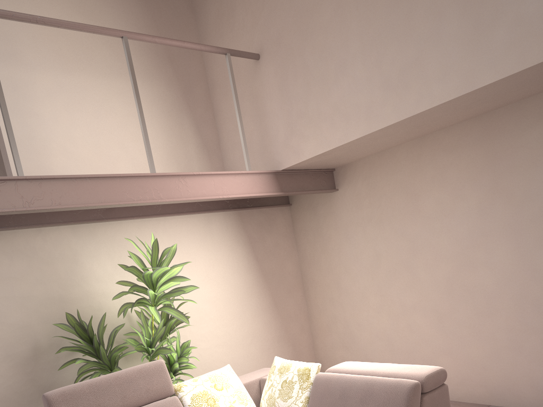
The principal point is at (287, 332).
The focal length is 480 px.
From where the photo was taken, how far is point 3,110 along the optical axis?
2853mm

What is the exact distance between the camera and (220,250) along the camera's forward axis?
4647mm

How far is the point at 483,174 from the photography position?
11.7ft

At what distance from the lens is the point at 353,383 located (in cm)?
291

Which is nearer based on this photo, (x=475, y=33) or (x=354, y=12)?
(x=475, y=33)

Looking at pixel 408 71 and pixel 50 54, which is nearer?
pixel 408 71

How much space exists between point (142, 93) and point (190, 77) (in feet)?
1.85

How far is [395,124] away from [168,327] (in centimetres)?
225

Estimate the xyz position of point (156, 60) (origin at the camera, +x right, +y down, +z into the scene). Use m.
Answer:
(-1.18, -2.45, 4.33)

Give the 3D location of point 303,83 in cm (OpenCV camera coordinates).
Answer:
(12, -195, 378)

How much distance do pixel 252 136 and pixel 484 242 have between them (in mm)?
2244

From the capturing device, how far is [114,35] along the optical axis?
3287 mm

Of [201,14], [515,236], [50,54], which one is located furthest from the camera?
[201,14]

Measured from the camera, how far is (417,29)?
9.82 ft

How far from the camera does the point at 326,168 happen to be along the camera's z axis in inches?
178

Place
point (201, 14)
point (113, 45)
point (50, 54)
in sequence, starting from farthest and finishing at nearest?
point (201, 14) > point (113, 45) > point (50, 54)

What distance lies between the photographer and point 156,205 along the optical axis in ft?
13.8

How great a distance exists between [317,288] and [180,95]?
229 cm

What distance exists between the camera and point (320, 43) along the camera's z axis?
357 cm

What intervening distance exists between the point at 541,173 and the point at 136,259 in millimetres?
2869

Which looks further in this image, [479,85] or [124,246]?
[124,246]

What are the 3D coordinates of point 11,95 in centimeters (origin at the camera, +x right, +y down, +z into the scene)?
(-206, -177, 359)

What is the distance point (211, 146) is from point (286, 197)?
93 cm
